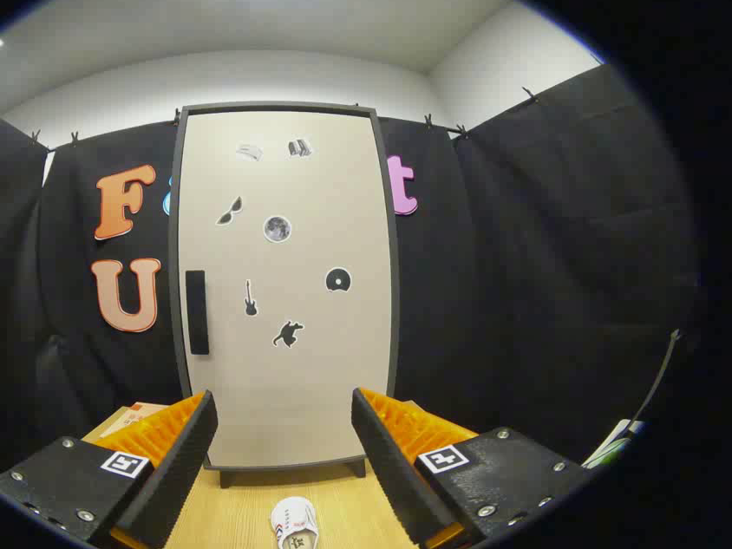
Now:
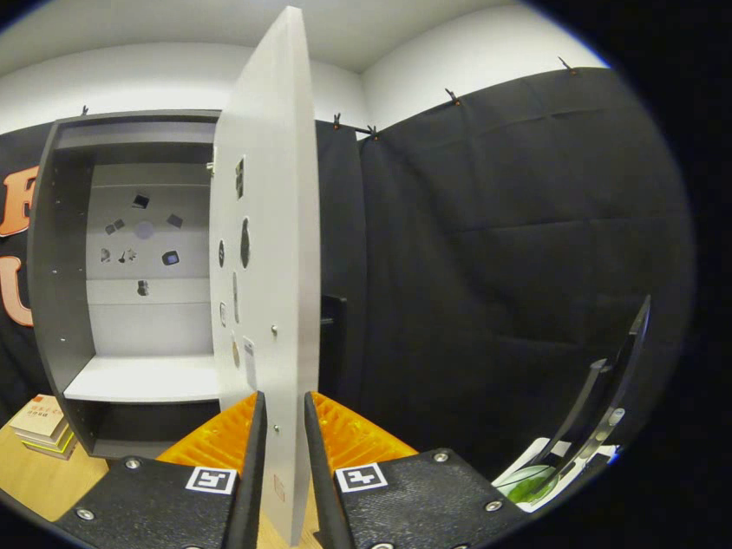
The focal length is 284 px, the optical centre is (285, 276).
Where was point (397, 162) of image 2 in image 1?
[493, 160]
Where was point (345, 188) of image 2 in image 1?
[451, 187]
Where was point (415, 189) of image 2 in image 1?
[513, 185]
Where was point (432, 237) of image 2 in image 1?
[533, 231]
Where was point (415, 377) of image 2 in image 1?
[520, 370]
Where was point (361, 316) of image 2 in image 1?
[473, 312]
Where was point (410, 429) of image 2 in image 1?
[509, 423]
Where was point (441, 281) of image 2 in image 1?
[543, 273]
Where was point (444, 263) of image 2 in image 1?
[545, 255]
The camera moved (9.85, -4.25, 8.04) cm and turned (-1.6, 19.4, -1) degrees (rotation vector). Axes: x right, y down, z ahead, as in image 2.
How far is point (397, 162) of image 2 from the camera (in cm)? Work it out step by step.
Same point in image 1: (493, 160)
Lens distortion: too large to triangulate
Depth ~ 103.4 cm
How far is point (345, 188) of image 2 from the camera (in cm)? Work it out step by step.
Same point in image 1: (451, 187)
Lens distortion: too large to triangulate
Depth ~ 115.4 cm
